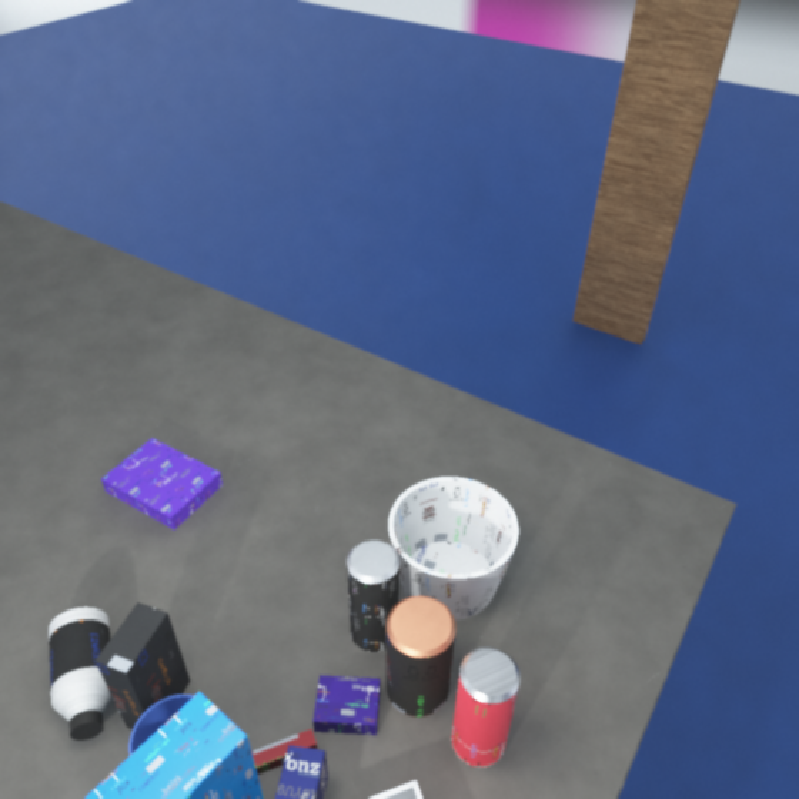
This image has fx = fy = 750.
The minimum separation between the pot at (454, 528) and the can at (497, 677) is 4 in.
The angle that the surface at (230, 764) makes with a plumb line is 1 degree.
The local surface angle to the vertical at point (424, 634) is 90 degrees.
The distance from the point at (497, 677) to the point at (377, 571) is 6 in.
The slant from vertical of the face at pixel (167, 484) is 90 degrees.
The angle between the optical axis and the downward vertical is 49 degrees.
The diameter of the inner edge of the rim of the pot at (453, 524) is 5 in.
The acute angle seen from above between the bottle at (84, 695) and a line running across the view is 69 degrees.
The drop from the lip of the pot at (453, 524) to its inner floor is 4 in.
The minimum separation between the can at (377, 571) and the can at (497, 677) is 4 in.
